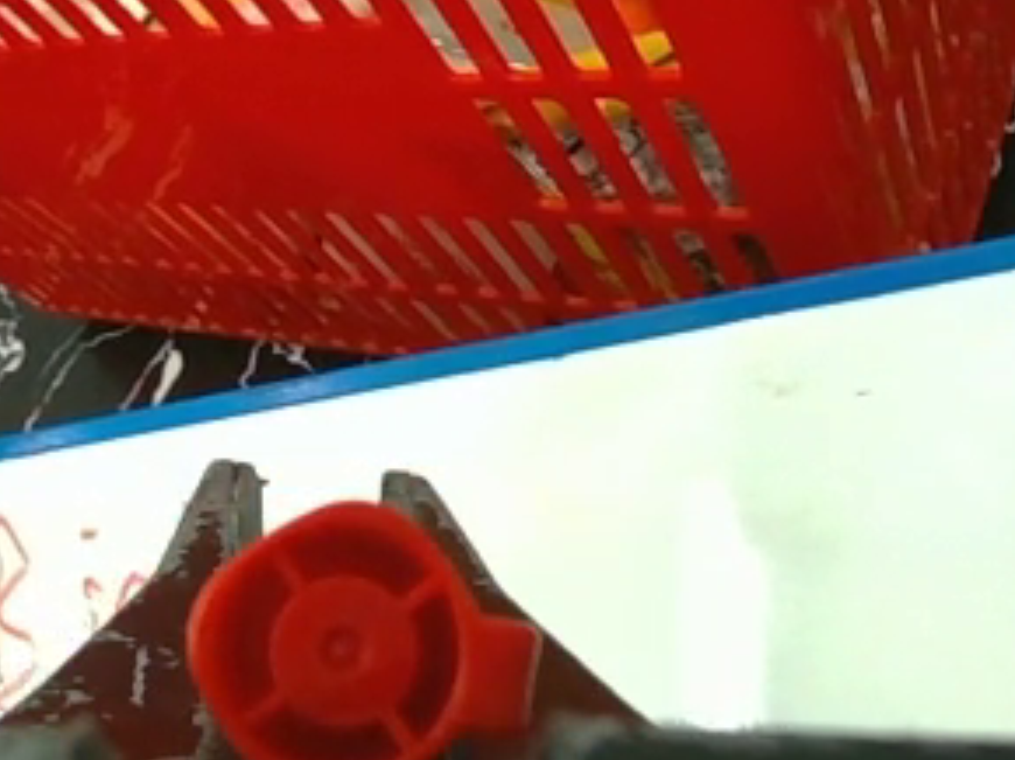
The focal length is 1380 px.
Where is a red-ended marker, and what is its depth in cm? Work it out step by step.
Location: (344, 653)
Edge pixels: (212, 712), (471, 595)
Span in the image = √((471 - 212)² + (712 - 595)²) = 284 px
Real span ≈ 1.5 cm
Distance from the camera = focal length · real span / span in the image = 1380 · 1.5 / 284 = 7.3 cm
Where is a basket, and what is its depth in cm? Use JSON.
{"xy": [236, 75], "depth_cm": 32.5}
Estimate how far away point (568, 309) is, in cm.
37.7
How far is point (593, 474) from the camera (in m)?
0.262
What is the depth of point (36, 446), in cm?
31.5
